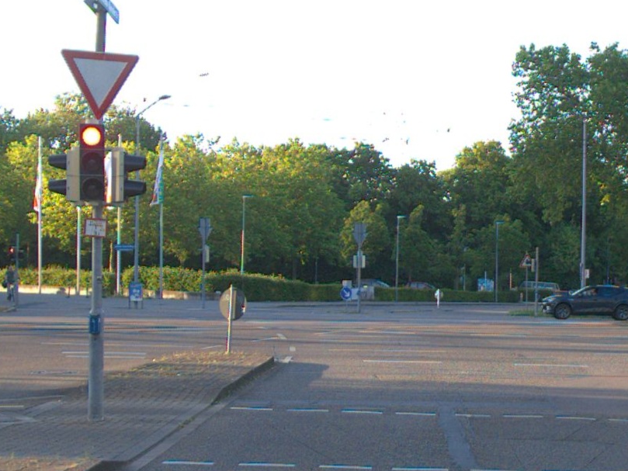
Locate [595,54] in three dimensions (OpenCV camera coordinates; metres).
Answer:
(15.28, -9.41, 67.30)

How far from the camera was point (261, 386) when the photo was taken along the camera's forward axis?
18.9 metres

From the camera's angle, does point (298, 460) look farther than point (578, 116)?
No

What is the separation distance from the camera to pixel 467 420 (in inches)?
597

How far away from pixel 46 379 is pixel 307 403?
5.60m

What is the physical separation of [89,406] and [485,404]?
5160 millimetres

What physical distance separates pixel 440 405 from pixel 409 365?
7663mm

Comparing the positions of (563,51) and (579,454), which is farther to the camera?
(563,51)

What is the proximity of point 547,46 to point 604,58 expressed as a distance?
10.6 feet

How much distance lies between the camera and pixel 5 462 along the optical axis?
33.9 feet

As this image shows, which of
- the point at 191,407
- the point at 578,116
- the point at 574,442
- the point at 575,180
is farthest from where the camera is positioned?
the point at 578,116

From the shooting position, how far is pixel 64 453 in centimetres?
1155

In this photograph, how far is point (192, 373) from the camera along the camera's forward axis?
63.7 ft

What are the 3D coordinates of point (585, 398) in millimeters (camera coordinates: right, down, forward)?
(4003, 2297, 18164)

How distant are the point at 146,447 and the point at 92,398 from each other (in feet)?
14.6

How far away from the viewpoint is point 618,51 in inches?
2942

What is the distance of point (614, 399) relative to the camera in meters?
18.1

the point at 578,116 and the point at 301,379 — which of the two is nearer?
the point at 301,379

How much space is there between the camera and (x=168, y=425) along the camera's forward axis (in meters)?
13.9

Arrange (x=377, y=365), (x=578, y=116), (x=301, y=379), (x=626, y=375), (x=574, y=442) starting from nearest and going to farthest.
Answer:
(x=574, y=442), (x=301, y=379), (x=626, y=375), (x=377, y=365), (x=578, y=116)

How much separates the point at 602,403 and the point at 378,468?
289 inches

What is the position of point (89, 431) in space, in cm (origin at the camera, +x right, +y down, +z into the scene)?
(-233, 196, 1338)

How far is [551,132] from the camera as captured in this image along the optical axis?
214ft
